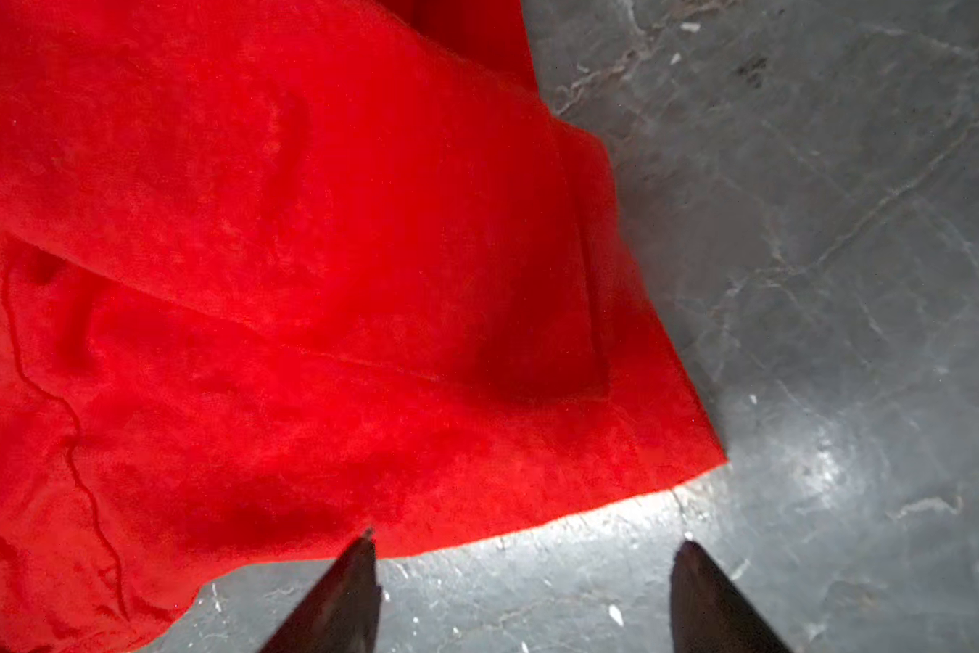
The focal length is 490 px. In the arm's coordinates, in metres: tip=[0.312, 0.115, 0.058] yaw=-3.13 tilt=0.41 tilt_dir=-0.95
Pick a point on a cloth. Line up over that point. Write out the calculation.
Cloth: pixel (254, 302)
Where the gripper would land: (560, 457)
Error right in the picture ≈ -0.071 m
Error up in the picture ≈ 0.043 m
Picture right, in the arm's axes = (cos(yaw), sin(yaw)) = (cos(-3.13), sin(-3.13)) = (-1.000, -0.012)
Picture up, in the arm's axes = (-sin(yaw), cos(yaw)) = (0.012, -1.000)
Move = error right · picture right + error up · picture up = -0.071 · (-1.000, -0.012) + 0.043 · (0.012, -1.000) = (0.072, -0.042) m
New position = tip + move = (0.312, 0.115) + (0.072, -0.042) = (0.384, 0.073) m
Distance to move = √(0.072² + (-0.042)²) = 0.083 m
Lined up to begin with (within 0.02 m)? 0.083 ≥ 0.02, so no
